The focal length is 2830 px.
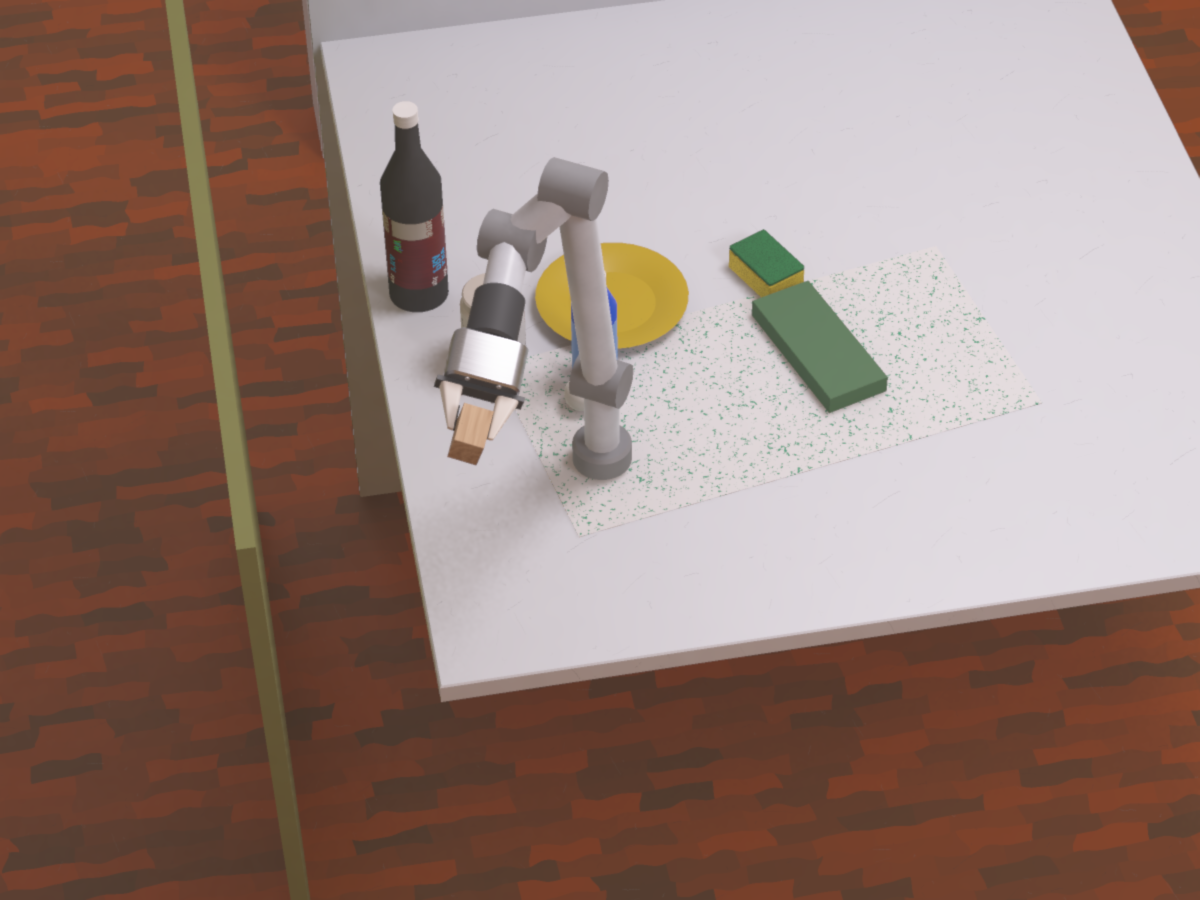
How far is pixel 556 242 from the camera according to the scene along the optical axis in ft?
12.01

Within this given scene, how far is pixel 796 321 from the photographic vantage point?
11.541 feet

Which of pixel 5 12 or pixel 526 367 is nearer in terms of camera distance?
pixel 526 367

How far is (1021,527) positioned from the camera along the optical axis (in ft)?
10.89

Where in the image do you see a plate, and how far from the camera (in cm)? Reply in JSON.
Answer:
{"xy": [633, 288], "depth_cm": 359.3}

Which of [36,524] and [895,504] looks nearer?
[895,504]

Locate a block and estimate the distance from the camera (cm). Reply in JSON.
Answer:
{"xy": [470, 434], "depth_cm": 288.6}

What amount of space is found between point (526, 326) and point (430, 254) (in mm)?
154

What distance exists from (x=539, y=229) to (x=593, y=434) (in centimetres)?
40.7

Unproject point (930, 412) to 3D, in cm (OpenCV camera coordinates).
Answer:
(40.2, -4.6, 344.5)

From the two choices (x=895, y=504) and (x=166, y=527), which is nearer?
(x=895, y=504)

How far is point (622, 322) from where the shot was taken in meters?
3.55

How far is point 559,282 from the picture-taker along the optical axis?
11.784 feet

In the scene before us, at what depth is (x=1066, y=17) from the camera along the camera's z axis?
396.9cm

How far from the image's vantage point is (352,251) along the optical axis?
423.9cm

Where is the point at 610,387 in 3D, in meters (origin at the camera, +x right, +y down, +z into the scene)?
(0.012, -0.072, 3.264)

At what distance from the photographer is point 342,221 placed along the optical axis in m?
4.19

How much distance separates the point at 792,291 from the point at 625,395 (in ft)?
1.17

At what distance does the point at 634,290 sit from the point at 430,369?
287 millimetres
